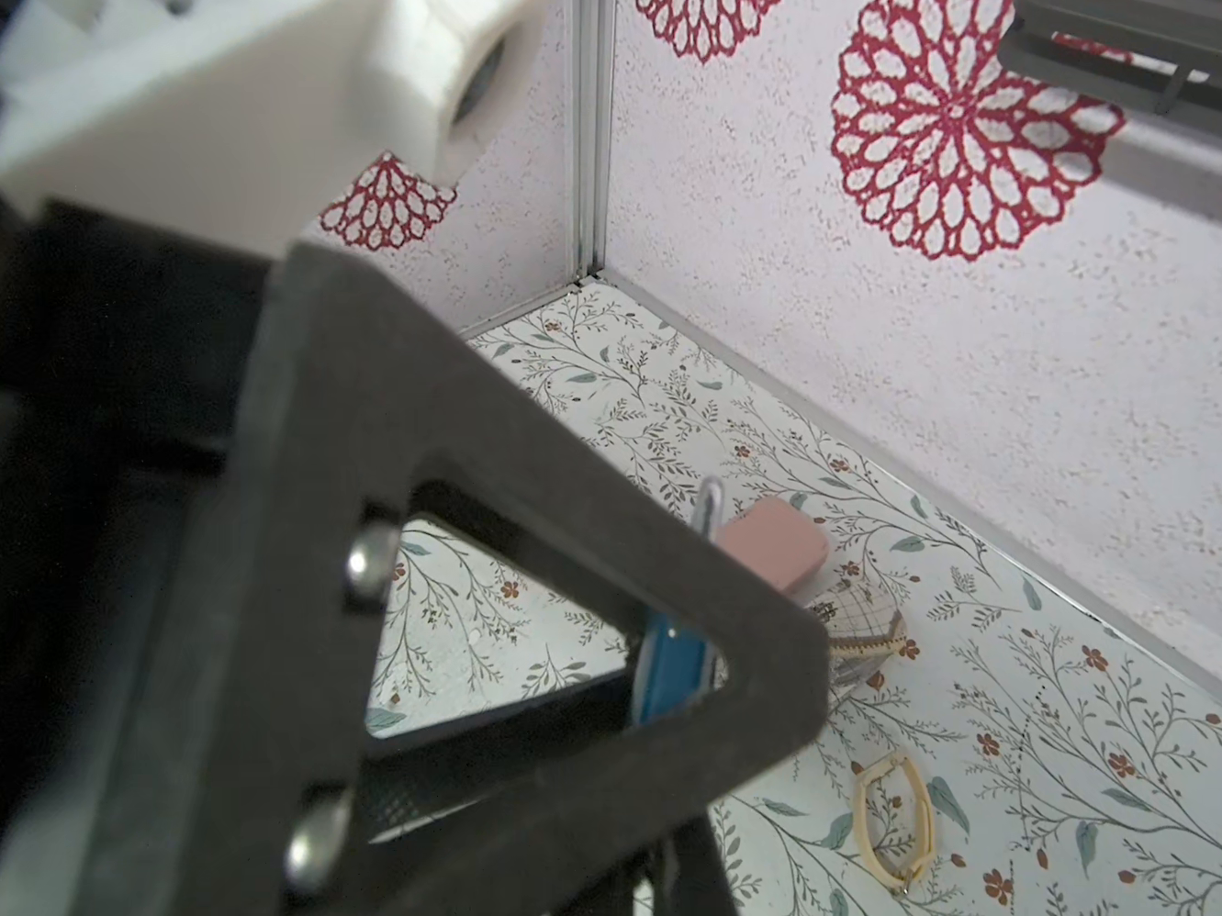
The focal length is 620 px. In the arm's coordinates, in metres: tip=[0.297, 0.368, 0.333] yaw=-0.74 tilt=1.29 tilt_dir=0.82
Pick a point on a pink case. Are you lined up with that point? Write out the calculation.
Pink case: pixel (771, 537)
Where the gripper would land if it went straight down: (639, 796)
Offset right in the picture ≈ 0.117 m
Offset up in the picture ≈ 0.275 m
Picture right, in the arm's axes = (cos(yaw), sin(yaw)) = (cos(-0.74), sin(-0.74)) = (0.738, -0.674)
Picture up, in the arm's axes = (-sin(yaw), cos(yaw)) = (0.674, 0.738)
Move = offset right · picture right + offset up · picture up = 0.117 · (0.738, -0.674) + 0.275 · (0.674, 0.738) = (0.272, 0.124) m
Goal = tip + move = (0.297, 0.368) + (0.272, 0.124) = (0.569, 0.492) m
Length of the move = √(0.272² + 0.124²) = 0.299 m
Lined up (within 0.02 m)? 0.299 ≥ 0.02, so no
